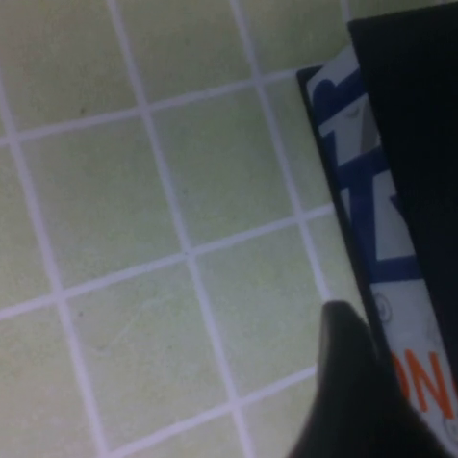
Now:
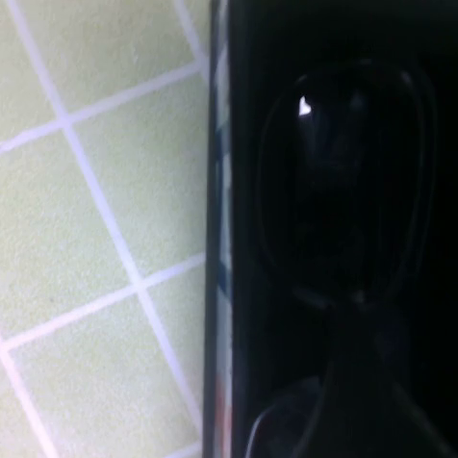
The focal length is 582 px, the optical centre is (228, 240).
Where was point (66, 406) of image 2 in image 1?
[236, 311]
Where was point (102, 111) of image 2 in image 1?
[285, 77]
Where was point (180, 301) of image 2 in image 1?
[331, 235]
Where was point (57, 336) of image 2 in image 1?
[234, 250]
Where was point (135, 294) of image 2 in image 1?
[297, 224]
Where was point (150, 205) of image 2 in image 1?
[314, 155]
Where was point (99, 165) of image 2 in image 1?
[279, 117]
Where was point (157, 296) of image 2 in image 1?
[314, 228]
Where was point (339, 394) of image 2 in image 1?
on the gripper
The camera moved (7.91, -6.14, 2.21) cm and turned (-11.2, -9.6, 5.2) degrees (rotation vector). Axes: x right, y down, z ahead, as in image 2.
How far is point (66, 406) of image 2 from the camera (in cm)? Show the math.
In image 1: (236, 311)
Lens distortion: small
Corrected for the turn = (236, 311) rotated by (11.2, 9.6, -5.2) degrees = (336, 191)
Disparity in x = 336 − 66 = 270 px
Pixels from centre = 336 − 228 = 108 px
Depth = (focal length × move right − pixels from centre × move ahead) ÷ disparity = (582 × 7.91 − 108 × 2.21) ÷ 270 = (4603.62 − 238.68) ÷ 270 = 4364.94 ÷ 270 = 16.2 cm
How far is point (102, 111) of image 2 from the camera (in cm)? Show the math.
In image 1: (285, 77)
Lens distortion: small
Corrected for the turn = (285, 77) rotated by (11.2, 9.6, -5.2) degrees = (373, -72)
Disparity in x = 373 − 102 = 271 px
Pixels from centre = 373 − 228 = 145 px
Depth = (focal length × move right − pixels from centre × move ahead) ÷ disparity = (582 × 7.91 − 145 × 2.21) ÷ 271 = (4603.62 − 320.45) ÷ 271 = 4283.17 ÷ 271 = 15.8 cm
